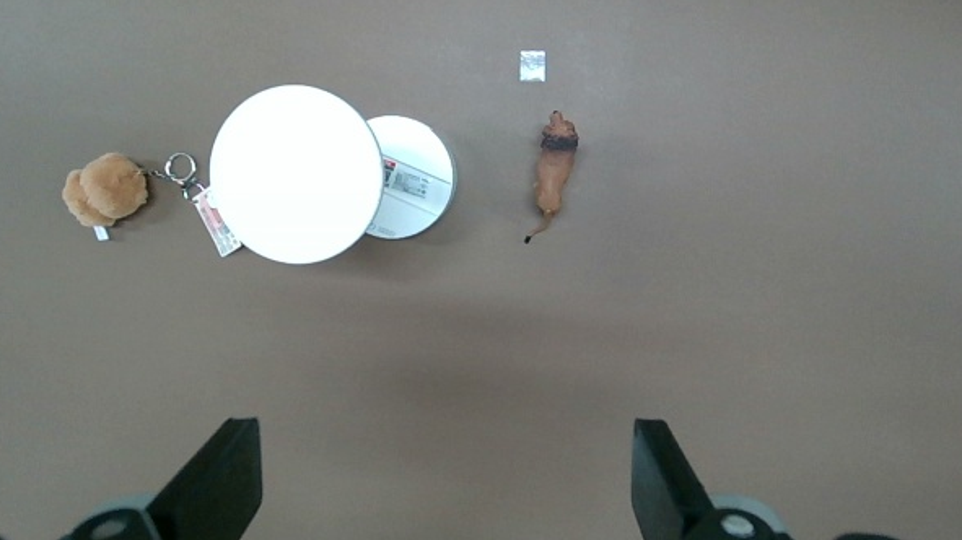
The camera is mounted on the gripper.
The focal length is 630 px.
1. how much left or right till im lined up with the lion statue @ 552,173
Right: 2.7 inches.
2. how much left or right till im lined up with the disc @ 321,176
Left: 3.9 inches.
3. How far above or below the gripper's pointing line is the disc @ 321,176 in the wrist camera image?
Up: 2.1 inches.
4. Check the wrist cam and decide if the hand goes up or down to aim at the lion statue @ 552,173.
Up.
5. I'd like the distance from the camera to the lion statue @ 552,173.
22.8 inches.
